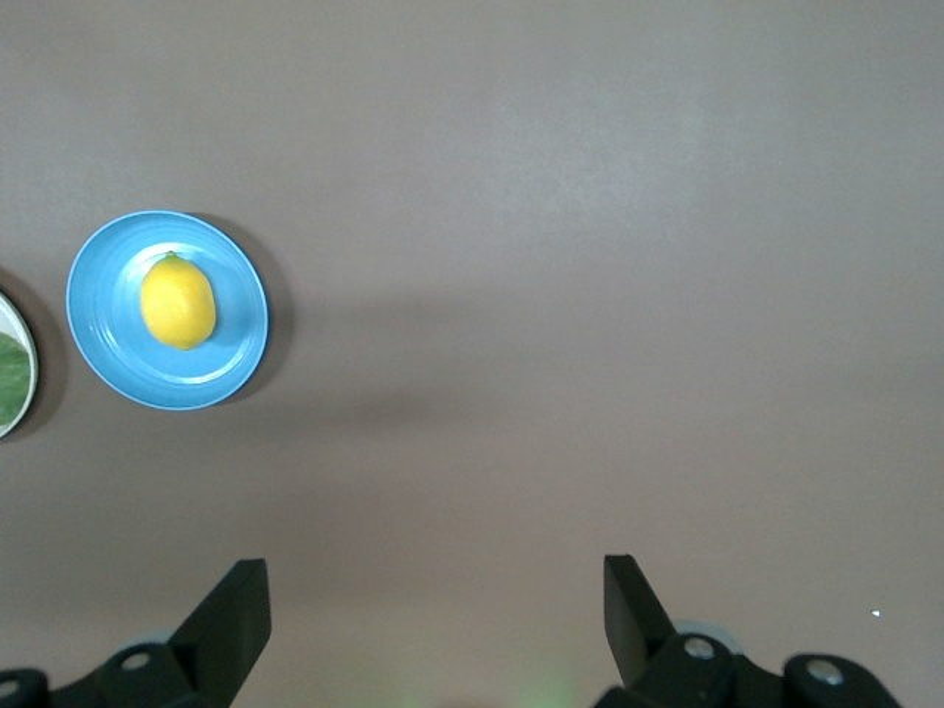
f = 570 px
Centering the tool tip on the lemon calls for a sideways translation of 25.6 cm left.
In the pointing direction, the distance still to close between the jaws and the lemon is 36.3 cm.
In the eye-in-hand camera, the up/down gap between the gripper's aim and the lemon is 6.7 cm up.
